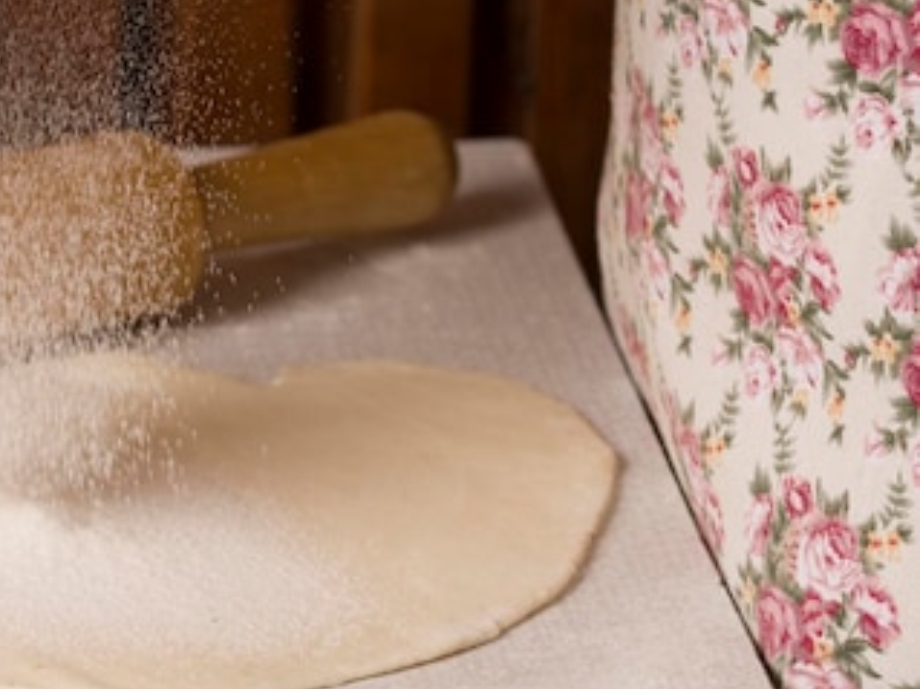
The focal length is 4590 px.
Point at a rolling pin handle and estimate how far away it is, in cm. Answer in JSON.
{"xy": [330, 183], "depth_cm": 153.0}
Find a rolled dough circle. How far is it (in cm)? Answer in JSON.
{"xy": [125, 572], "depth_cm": 130.6}
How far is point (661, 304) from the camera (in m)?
1.38
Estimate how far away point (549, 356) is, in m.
1.48
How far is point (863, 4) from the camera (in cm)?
124.7
